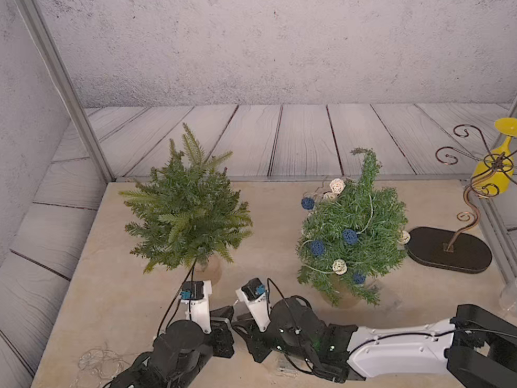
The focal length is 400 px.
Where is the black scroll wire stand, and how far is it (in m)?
(498, 169), 0.823 m
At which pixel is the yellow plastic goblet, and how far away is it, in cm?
(493, 174), 83.9 cm
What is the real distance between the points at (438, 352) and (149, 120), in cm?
93.9
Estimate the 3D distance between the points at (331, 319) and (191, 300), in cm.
39.9
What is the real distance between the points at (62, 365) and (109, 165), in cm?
60.6
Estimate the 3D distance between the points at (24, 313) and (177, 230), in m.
0.423
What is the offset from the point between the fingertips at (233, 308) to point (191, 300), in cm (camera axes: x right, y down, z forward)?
-5.9, -4.4, -11.8
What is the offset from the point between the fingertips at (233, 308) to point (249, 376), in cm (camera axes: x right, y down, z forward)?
2.9, 16.1, 6.3
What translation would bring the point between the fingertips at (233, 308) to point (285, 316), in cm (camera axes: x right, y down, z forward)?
10.1, -2.5, -14.5
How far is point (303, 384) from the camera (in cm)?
84.0
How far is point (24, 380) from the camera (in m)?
0.864
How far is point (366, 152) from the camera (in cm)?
67.5
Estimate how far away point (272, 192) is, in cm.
121.5
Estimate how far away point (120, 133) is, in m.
1.151
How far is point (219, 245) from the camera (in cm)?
81.6
